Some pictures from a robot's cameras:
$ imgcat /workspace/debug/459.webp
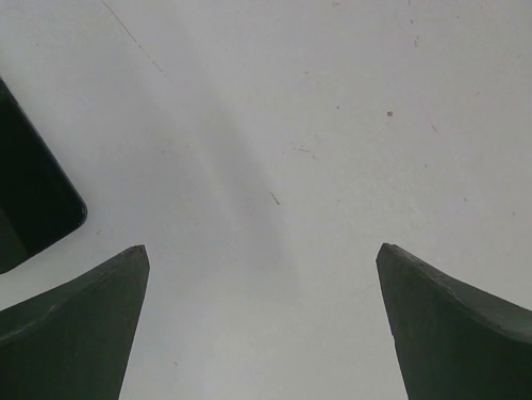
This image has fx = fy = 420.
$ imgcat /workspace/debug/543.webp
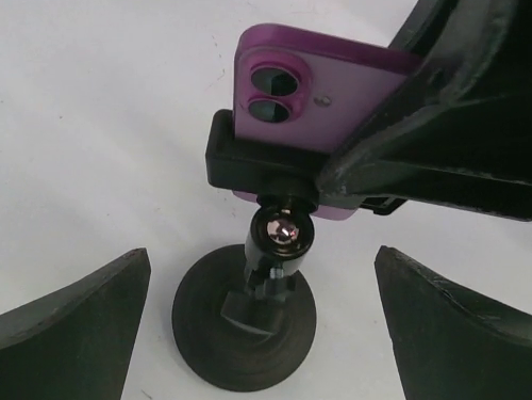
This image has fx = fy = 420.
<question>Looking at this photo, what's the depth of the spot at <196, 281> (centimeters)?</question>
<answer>32.5</answer>
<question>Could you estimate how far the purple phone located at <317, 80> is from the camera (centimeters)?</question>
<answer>13.1</answer>
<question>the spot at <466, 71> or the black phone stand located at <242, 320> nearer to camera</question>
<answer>spot at <466, 71></answer>
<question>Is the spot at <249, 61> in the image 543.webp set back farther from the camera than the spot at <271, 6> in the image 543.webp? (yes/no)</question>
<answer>no</answer>
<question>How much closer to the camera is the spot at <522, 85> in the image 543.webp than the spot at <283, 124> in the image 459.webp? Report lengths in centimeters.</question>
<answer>19.0</answer>
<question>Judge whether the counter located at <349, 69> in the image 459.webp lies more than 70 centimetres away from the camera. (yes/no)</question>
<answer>no</answer>
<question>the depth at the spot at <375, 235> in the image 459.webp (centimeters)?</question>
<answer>29.6</answer>
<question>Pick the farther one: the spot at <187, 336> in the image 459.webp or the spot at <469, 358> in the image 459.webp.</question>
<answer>spot at <187, 336> in the image 459.webp</answer>
